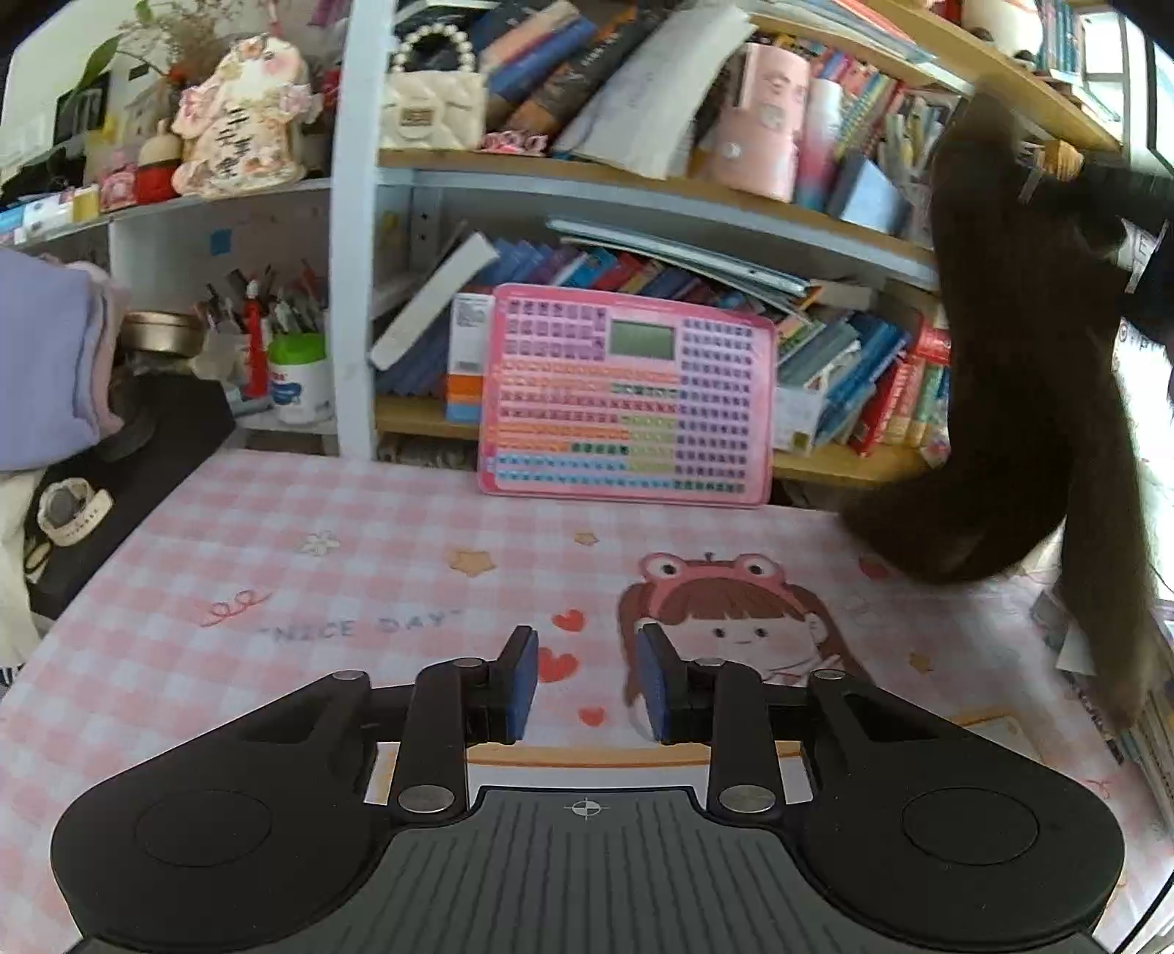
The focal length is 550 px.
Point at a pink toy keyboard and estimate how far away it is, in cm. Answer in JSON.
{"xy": [627, 397], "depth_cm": 55.3}
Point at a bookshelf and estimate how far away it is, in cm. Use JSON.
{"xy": [660, 188], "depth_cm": 45.2}
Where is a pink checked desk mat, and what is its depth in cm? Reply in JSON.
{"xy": [308, 588], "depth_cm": 39.4}
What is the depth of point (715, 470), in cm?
57.6
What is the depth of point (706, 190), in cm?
45.3
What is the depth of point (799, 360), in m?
0.61
